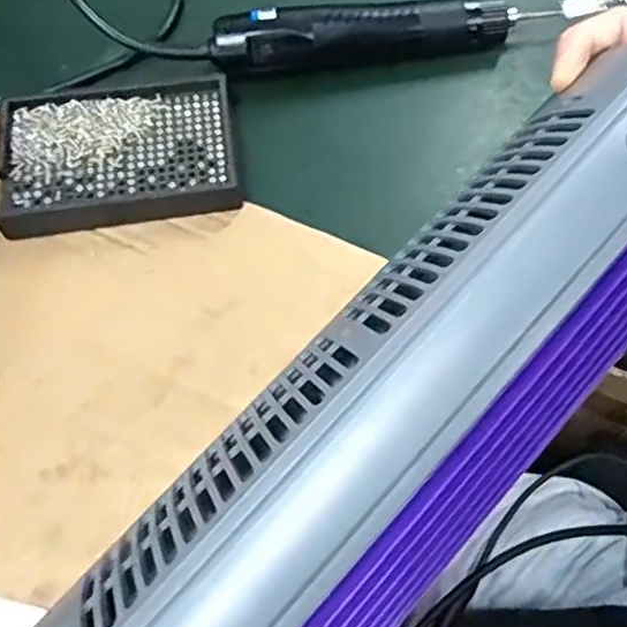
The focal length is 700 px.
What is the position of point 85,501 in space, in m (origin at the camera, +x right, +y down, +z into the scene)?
(-0.110, 0.091, 0.373)

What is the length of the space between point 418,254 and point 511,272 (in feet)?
0.118

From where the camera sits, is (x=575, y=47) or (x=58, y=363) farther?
(x=58, y=363)

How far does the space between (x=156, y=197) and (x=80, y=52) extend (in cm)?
13.8

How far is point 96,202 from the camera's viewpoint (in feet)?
1.360

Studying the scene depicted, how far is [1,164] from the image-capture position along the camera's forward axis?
42.3 centimetres

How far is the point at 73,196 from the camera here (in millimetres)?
416

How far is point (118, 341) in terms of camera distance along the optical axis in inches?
15.73

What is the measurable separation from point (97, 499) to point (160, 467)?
0.032 metres

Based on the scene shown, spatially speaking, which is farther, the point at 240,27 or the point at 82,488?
the point at 240,27

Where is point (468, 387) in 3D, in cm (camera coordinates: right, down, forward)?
(4.6, 2.2, 20.8)

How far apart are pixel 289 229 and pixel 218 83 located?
10.8 cm

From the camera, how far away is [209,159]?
16.71 inches

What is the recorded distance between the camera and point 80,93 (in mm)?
439

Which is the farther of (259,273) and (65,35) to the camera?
(65,35)

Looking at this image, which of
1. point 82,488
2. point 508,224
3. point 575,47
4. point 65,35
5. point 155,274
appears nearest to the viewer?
point 508,224

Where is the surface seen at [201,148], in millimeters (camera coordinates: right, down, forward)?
(-67, -101, 427)

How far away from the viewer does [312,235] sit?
0.411m

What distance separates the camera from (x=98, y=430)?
0.383 metres

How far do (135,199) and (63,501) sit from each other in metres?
0.165

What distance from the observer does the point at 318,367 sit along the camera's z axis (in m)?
0.230

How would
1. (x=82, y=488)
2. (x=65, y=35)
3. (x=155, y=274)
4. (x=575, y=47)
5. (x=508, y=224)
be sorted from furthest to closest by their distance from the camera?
(x=65, y=35)
(x=155, y=274)
(x=82, y=488)
(x=575, y=47)
(x=508, y=224)

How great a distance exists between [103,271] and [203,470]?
214 mm
